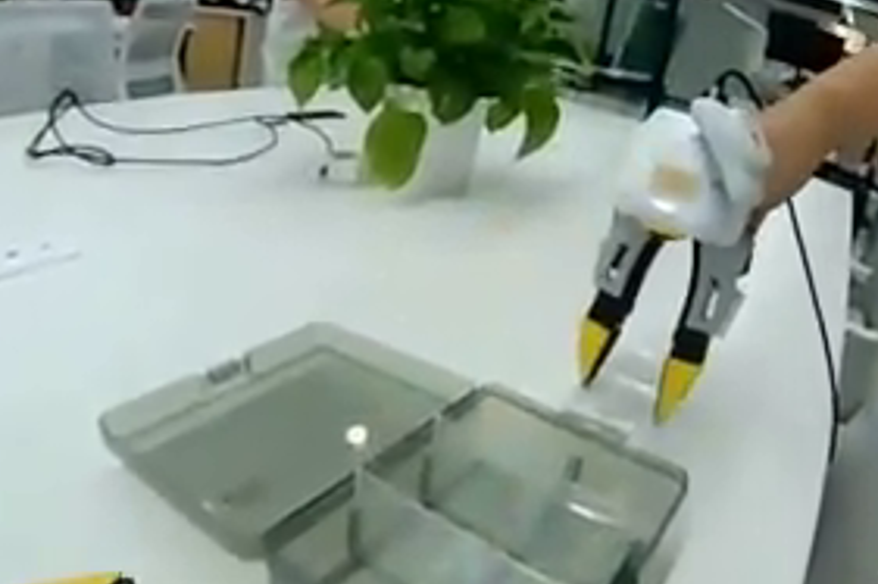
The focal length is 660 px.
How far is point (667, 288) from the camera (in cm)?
64.4
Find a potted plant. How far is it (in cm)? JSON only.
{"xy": [457, 54], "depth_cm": 67.6}
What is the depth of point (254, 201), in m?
0.651
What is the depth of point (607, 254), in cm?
41.2
